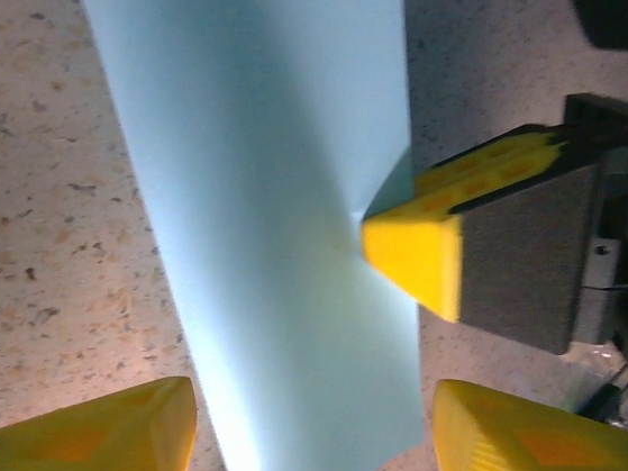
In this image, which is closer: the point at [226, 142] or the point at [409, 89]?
the point at [226, 142]
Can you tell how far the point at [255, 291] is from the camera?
142 millimeters
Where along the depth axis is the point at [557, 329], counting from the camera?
126 millimeters
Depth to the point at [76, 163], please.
116 millimeters
